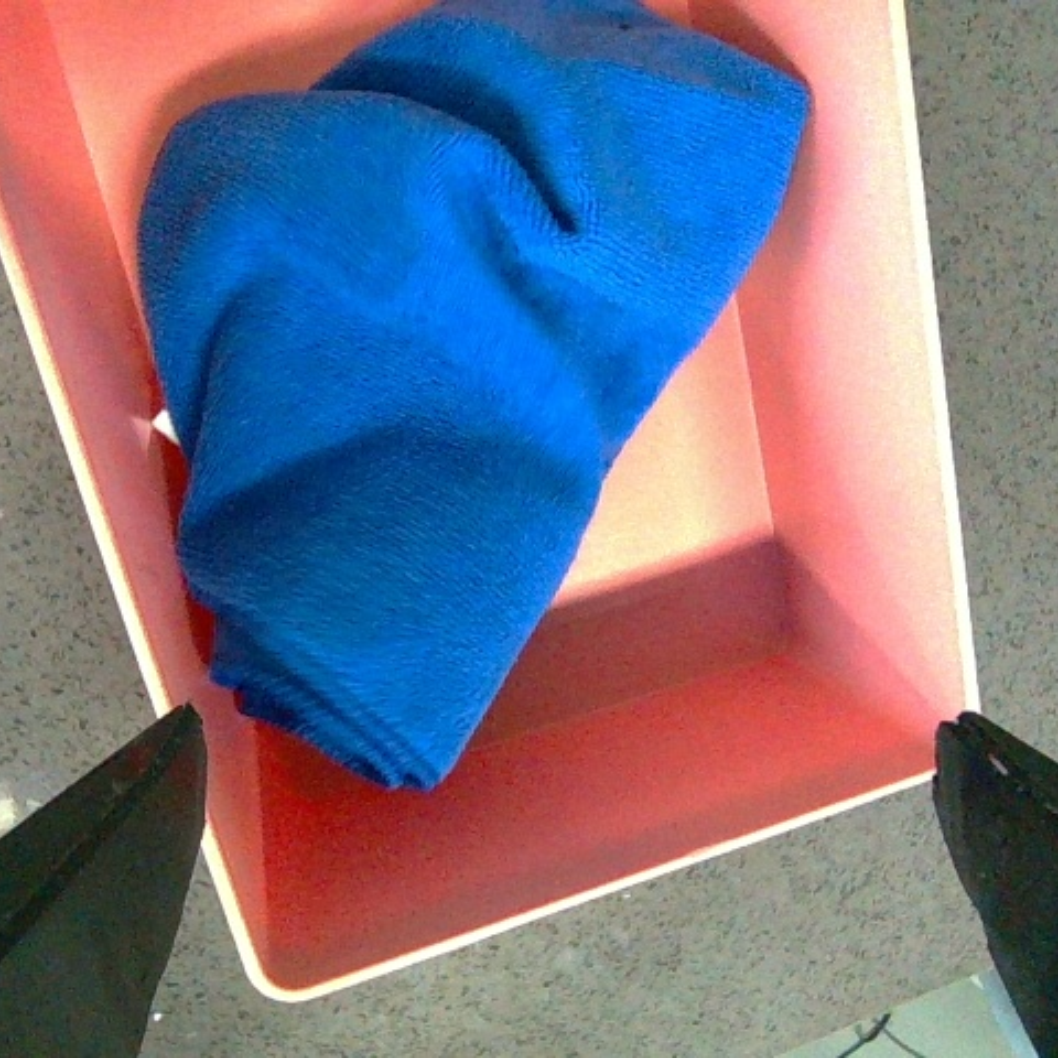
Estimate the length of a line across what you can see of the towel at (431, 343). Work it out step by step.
True span ≈ 16.6 cm
Opposite edges: (152, 179), (617, 453)
Apparent span = sqrt((617 - 152)^2 + (453 - 179)^2) = 540 px
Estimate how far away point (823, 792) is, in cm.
28.1
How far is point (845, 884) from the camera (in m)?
0.410
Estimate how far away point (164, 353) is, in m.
0.257
